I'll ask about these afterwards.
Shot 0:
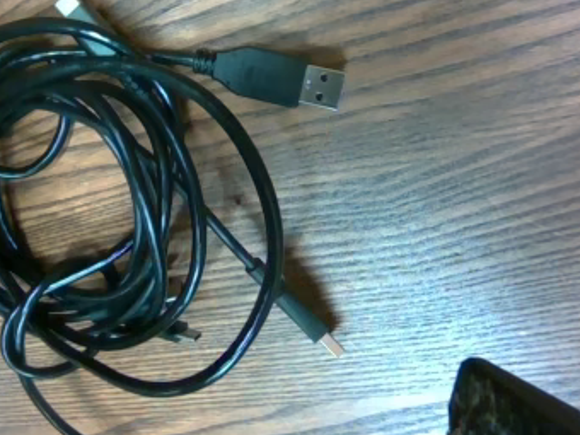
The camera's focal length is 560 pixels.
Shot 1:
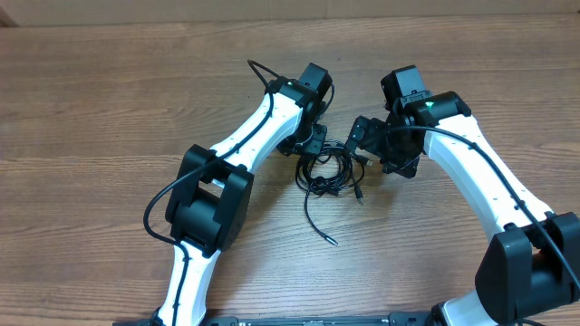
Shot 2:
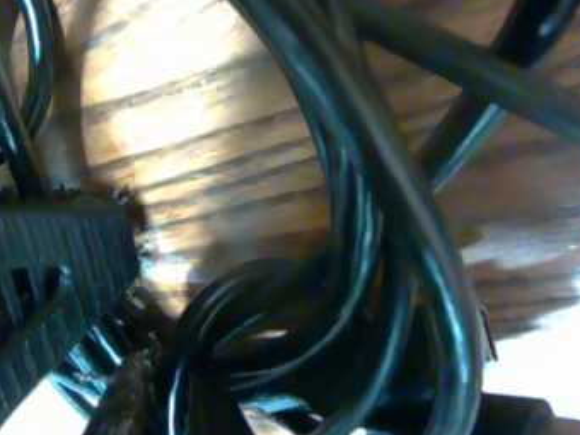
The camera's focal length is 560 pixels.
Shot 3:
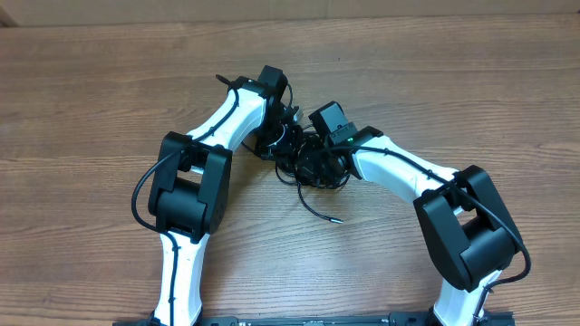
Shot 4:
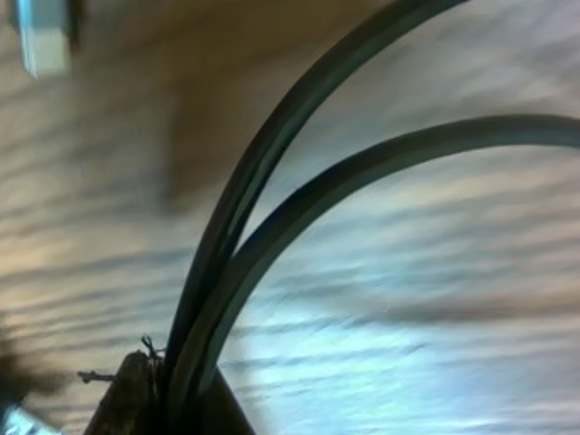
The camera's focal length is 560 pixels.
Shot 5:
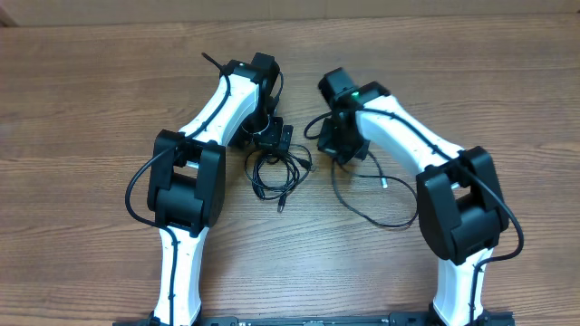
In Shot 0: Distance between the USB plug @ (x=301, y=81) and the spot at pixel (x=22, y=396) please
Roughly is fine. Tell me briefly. About 21 cm apart.
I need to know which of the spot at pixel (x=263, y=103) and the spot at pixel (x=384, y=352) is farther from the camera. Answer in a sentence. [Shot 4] The more distant is the spot at pixel (x=384, y=352).
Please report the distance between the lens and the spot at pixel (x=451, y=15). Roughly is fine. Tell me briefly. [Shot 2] 7 cm.
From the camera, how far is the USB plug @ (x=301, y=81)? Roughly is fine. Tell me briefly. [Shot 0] 17 cm.
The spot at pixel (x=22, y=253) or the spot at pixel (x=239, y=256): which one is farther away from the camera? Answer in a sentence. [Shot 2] The spot at pixel (x=239, y=256), it's more distant.
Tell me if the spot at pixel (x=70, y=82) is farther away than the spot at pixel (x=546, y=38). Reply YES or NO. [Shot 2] YES
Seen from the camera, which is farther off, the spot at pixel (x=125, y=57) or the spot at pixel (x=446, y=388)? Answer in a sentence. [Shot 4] The spot at pixel (x=446, y=388) lies farther out.
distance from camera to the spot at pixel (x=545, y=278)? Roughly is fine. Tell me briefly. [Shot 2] About 9 cm from the camera.
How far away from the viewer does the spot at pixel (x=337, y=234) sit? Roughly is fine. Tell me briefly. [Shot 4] Around 12 cm.
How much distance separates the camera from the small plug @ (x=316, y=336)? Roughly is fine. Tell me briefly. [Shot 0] 21 cm.
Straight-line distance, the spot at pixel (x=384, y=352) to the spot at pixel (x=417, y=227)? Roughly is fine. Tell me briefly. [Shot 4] Roughly 3 cm.
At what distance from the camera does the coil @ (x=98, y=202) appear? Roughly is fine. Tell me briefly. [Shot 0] Maybe 21 cm.
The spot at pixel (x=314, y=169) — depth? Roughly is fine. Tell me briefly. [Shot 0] Close to 19 cm.
